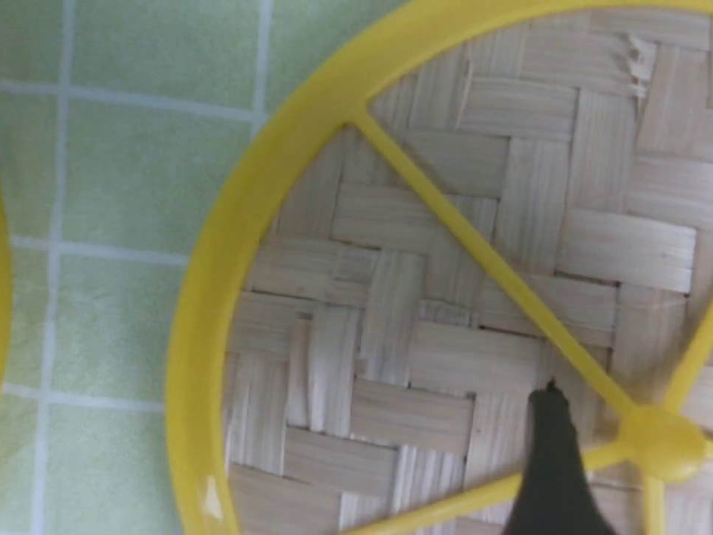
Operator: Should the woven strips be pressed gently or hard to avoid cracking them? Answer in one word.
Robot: Gently
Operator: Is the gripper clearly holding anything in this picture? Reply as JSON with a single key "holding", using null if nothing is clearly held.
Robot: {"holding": null}
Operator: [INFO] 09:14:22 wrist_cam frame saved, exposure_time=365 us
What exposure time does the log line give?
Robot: The log line gives an exposure time of 365 us.
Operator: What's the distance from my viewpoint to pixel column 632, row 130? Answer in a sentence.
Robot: I'd say 0.162 m.
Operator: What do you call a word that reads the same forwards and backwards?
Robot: A palindrome
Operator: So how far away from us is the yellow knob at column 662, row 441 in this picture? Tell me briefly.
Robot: 0.148 m from the camera.
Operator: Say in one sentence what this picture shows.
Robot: A close view of a round woven item with a yellow rim and yellow spokes, on a green surface with white grid lines, with a blurry dark shape at the bottom.
